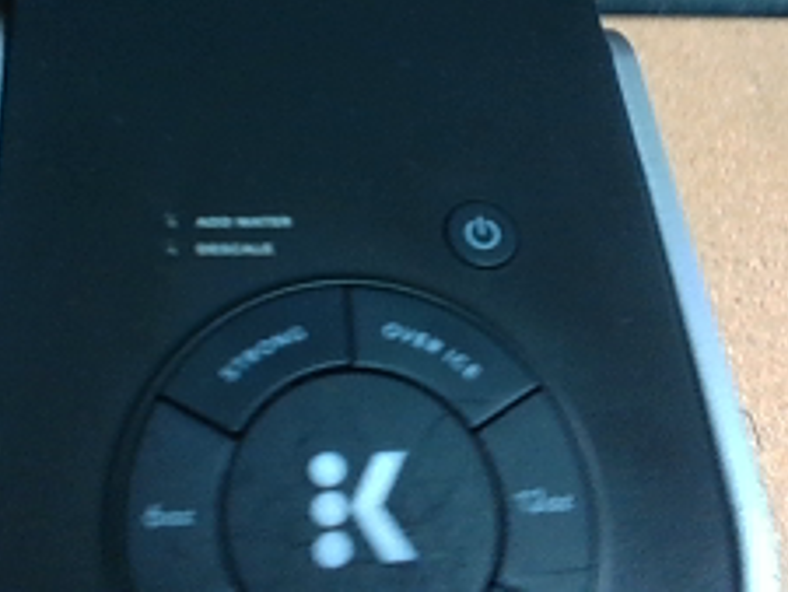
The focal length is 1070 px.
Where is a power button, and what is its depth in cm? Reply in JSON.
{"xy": [478, 232], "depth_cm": 17.3}
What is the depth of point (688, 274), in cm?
17.5
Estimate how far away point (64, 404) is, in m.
0.15
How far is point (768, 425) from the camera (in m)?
0.50
